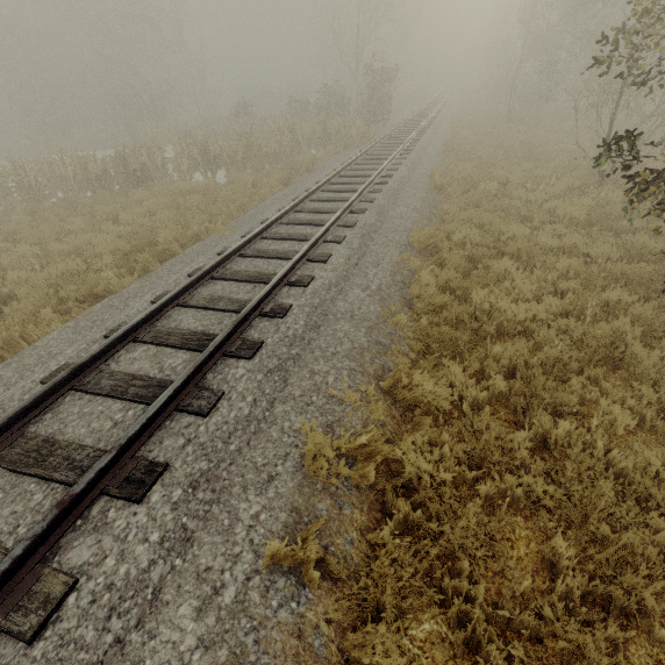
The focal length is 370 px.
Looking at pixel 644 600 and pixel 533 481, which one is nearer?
pixel 644 600

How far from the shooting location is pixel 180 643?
2691mm

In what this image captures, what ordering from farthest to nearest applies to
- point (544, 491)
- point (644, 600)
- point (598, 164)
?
1. point (598, 164)
2. point (544, 491)
3. point (644, 600)

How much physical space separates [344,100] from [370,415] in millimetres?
29954

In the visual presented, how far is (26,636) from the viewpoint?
8.66 ft

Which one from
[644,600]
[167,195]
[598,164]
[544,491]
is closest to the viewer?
[644,600]

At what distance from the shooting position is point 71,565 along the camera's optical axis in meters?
3.05

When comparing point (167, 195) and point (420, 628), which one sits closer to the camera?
point (420, 628)

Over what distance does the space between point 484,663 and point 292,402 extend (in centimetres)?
286

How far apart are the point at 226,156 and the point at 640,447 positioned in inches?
714

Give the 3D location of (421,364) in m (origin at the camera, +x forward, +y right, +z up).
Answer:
(5.44, 1.32, -0.46)

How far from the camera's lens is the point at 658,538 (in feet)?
9.47

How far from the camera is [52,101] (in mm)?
30287

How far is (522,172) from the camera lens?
1253 centimetres

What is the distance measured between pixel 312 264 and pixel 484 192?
7393 mm

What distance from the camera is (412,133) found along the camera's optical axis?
21272 millimetres

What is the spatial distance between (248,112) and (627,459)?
33546mm

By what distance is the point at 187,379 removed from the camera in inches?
178

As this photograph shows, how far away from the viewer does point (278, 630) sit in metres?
2.77

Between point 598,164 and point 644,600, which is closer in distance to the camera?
point 644,600

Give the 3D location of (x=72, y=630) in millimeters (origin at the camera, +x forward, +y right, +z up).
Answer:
(2704, -1812, -2081)

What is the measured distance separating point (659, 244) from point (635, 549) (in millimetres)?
7458

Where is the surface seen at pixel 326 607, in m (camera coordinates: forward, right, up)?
(2.98, -0.05, -2.16)
